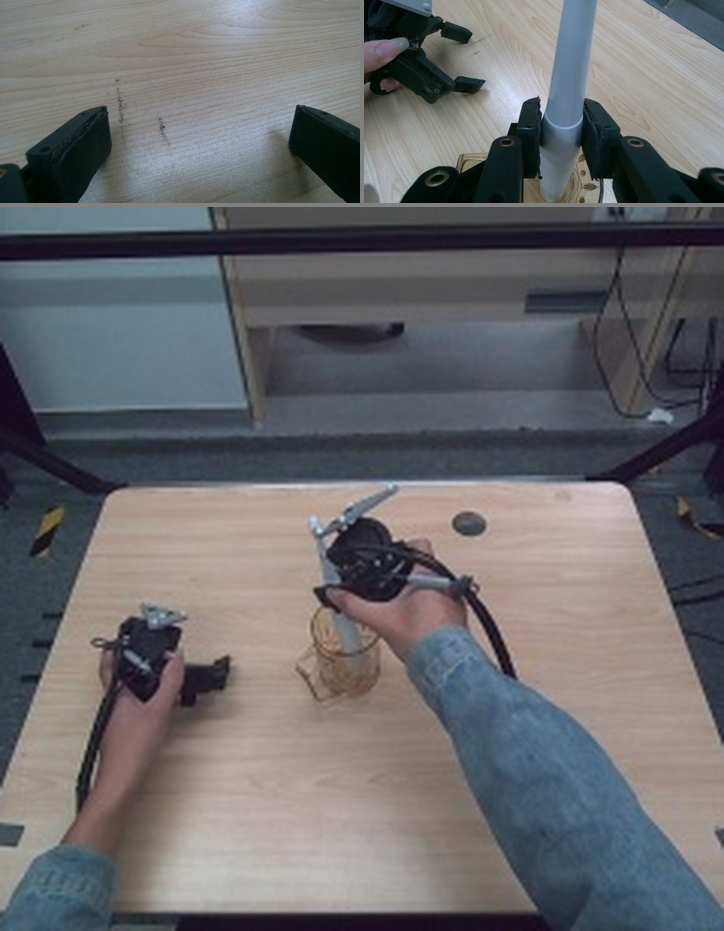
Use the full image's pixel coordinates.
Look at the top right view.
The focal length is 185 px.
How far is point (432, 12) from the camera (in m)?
0.33
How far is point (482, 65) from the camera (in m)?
0.28
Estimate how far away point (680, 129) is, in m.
0.23
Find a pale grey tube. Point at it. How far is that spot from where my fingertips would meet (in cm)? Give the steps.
Where the fingertips would meet: at (558, 112), depth ~ 11.2 cm
Pale grey tube: at (572, 63), depth ~ 7.6 cm
Ahead = object depth - fingertip depth = 7.6 - 11.2 = -3.6 cm
Right of the fingertips ~ 0.3 cm
Down from the fingertips ~ -2.2 cm
Total distance = sqrt(ahead**2 + right**2 + down**2) = sqrt((-3.6)**2 + 0.3**2 + (-2.2)**2) = 4.2 cm
